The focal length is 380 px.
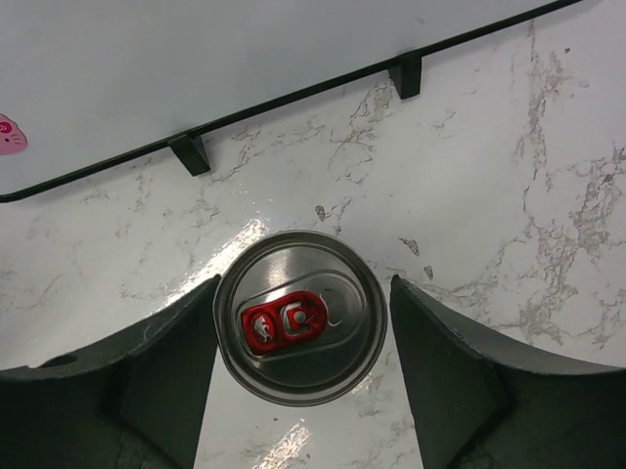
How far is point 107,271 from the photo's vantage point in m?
0.247

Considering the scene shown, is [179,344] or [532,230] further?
[532,230]

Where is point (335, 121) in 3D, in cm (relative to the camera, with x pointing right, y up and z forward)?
(1.6, 7.5, 25.3)

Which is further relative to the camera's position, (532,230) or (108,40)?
(532,230)

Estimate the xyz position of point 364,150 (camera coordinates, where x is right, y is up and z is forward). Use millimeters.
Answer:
(35, 56, 252)

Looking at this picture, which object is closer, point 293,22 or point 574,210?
point 293,22

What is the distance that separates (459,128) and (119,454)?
25.2 centimetres

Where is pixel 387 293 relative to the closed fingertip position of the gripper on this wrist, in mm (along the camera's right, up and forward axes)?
(51, -17, 98)

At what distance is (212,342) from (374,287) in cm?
6.3

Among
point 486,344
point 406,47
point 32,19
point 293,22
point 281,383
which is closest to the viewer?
point 486,344

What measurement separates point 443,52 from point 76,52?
8.53 inches

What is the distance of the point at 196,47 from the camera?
191 mm

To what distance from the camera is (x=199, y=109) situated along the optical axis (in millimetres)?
219

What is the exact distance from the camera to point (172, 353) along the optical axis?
96mm

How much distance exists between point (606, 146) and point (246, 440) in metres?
0.304

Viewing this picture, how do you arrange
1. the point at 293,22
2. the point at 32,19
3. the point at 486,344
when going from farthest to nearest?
1. the point at 293,22
2. the point at 32,19
3. the point at 486,344

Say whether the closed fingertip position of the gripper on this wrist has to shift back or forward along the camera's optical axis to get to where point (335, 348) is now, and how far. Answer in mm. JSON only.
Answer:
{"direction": "back", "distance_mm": 37}

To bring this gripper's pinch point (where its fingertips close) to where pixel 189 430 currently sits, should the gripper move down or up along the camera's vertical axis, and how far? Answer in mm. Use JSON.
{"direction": "down", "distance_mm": 35}

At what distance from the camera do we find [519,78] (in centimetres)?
25.5

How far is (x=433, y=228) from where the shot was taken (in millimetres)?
249

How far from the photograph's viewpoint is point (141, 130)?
218mm

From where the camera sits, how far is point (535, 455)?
0.061 metres

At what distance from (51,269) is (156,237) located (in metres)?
0.072

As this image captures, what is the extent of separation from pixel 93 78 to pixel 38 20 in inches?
1.20

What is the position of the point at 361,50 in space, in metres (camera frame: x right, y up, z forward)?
(0.029, 0.107, 0.220)

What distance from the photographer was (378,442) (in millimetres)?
241

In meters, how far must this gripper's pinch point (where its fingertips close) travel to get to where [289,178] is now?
0.118
